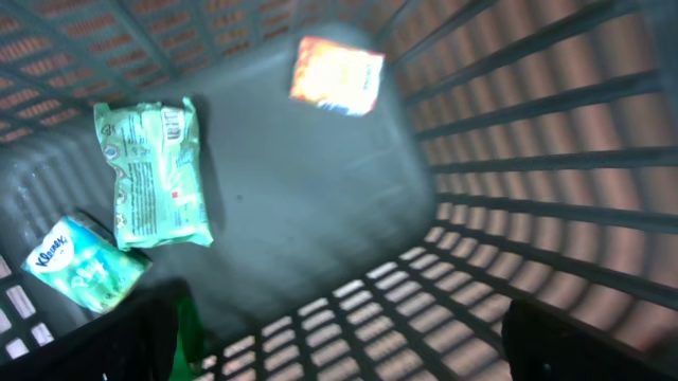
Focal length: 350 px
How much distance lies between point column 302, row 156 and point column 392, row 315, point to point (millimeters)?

159 millimeters.

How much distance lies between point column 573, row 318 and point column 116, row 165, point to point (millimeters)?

326 millimeters.

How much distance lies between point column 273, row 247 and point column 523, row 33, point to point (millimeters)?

252 millimeters.

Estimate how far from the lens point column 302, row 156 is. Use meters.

0.320 meters.

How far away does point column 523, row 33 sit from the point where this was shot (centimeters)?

18.7 centimeters.

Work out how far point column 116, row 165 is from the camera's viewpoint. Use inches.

10.4 inches.

